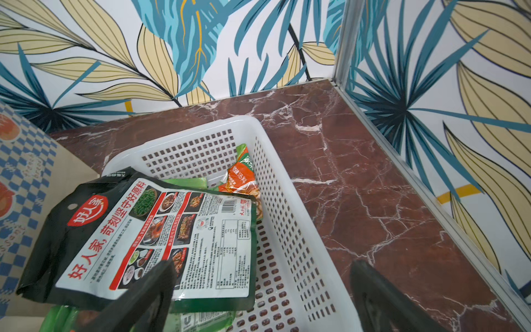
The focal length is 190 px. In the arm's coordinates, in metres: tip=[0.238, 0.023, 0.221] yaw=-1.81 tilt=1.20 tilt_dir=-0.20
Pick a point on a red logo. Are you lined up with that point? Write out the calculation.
Red logo: at (94, 206)
Going straight down, the gripper lands at: (279, 316)
Offset right in the image ~ -0.233 m
Offset up in the image ~ 0.098 m
Image right, in the arm's axes = (cos(yaw), sin(yaw)) = (cos(-1.81), sin(-1.81)) = (-0.237, -0.972)
Image up, in the arm's axes = (-sin(yaw), cos(yaw)) = (0.972, -0.237)
Move = offset right * image right + offset up * image up = -0.233 * (-0.237, -0.972) + 0.098 * (0.972, -0.237) = (0.150, 0.203) m
New position = tip + move = (0.238, 0.023) + (0.150, 0.203) = (0.388, 0.226) m
Length of the move = sqrt(0.150**2 + 0.203**2) = 0.252 m
Lined up (within 0.02 m)? 0.252 >= 0.02, so no
